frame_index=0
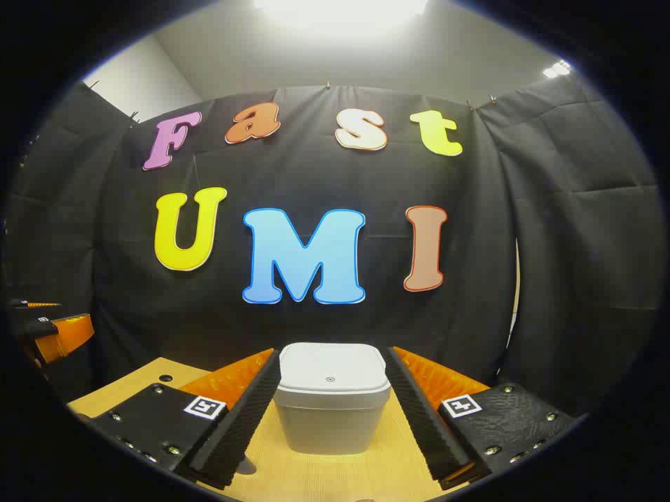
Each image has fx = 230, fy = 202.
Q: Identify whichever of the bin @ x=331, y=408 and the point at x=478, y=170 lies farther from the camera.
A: point at x=478, y=170
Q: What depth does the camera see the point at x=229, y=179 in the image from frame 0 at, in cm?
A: 61.8
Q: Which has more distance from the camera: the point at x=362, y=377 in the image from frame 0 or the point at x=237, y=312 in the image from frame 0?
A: point at x=237, y=312 in the image from frame 0
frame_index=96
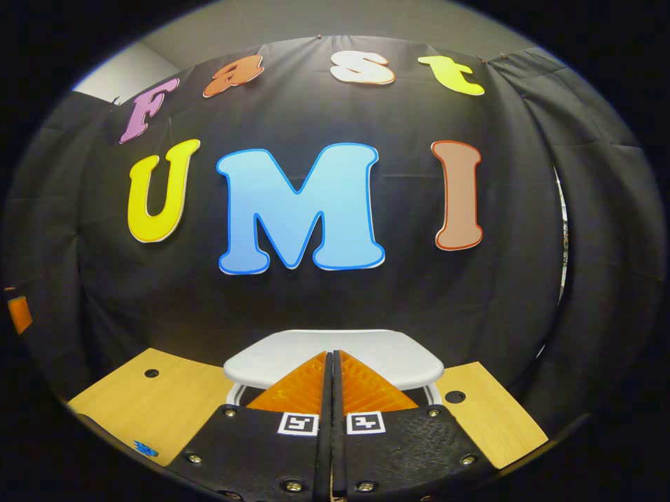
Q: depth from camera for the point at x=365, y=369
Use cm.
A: 11.6
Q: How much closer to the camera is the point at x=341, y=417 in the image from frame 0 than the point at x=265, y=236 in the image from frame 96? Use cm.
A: 15.2
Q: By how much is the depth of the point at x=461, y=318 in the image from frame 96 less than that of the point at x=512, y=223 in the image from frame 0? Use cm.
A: 9.0
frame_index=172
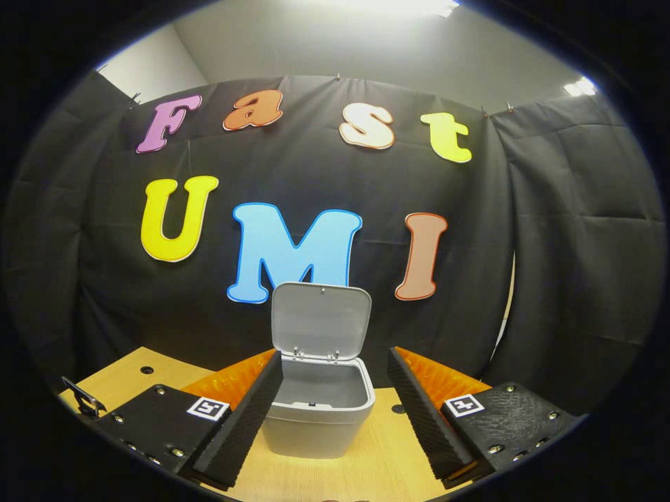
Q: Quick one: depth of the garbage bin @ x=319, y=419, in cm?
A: 24.8
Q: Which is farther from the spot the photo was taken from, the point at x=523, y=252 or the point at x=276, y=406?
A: point at x=523, y=252
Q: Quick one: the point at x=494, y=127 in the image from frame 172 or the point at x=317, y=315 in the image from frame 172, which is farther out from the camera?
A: point at x=494, y=127 in the image from frame 172
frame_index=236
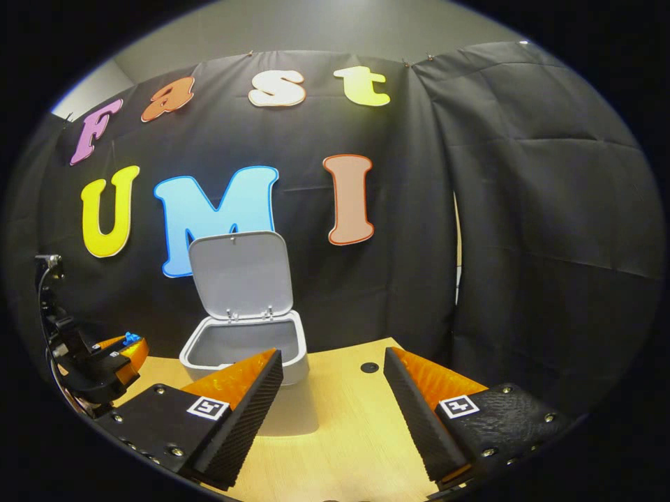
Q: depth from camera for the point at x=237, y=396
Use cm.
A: 7.5
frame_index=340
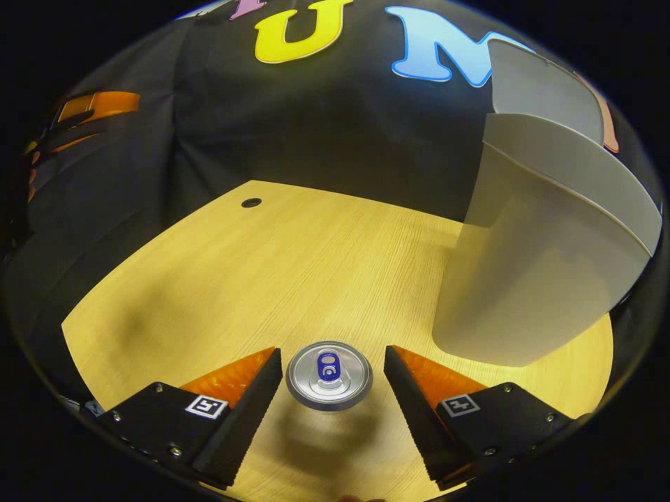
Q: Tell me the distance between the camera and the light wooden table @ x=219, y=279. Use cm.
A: 33.4
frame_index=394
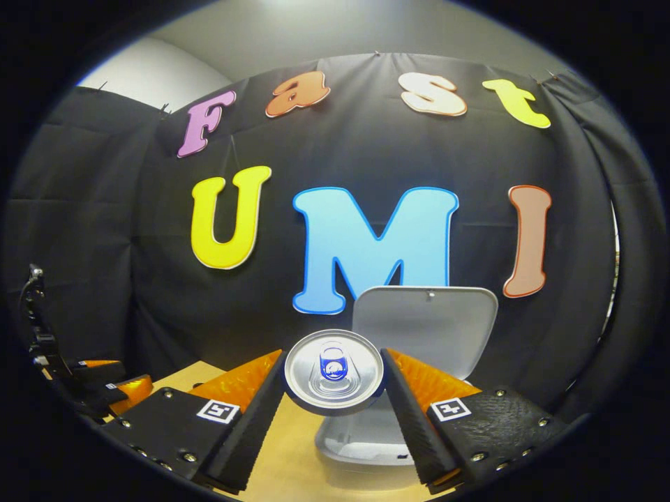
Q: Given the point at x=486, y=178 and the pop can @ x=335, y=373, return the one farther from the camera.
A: point at x=486, y=178
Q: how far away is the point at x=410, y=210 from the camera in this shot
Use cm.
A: 41.0
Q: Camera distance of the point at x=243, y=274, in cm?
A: 50.5
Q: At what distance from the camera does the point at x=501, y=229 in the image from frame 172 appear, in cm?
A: 58.9
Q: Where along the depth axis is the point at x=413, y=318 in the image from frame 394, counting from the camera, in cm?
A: 25.0
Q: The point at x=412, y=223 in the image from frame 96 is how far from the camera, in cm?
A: 44.2
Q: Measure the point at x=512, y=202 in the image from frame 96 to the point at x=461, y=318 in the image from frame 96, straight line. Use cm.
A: 37.3
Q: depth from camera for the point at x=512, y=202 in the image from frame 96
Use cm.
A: 42.6
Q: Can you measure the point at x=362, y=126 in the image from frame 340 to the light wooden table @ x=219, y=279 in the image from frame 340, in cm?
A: 44.3
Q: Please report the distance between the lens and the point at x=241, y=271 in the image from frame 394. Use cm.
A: 50.7
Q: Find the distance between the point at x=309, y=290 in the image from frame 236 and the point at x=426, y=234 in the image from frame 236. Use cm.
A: 40.3
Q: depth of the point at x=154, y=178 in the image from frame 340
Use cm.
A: 61.9
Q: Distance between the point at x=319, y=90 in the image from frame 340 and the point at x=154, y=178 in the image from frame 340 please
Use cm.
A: 73.5
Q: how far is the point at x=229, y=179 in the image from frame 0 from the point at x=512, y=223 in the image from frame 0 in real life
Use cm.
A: 95.8
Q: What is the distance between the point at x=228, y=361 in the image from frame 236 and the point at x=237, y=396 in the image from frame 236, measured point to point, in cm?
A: 44.4
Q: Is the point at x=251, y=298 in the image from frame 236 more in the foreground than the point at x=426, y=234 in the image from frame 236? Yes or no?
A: yes
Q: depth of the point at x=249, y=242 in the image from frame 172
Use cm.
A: 53.9
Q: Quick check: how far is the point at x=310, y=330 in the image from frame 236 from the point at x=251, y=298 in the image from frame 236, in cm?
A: 32.6
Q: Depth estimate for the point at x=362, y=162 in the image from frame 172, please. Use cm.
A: 60.4
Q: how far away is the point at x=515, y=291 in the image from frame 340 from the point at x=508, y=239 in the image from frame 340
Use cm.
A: 4.9
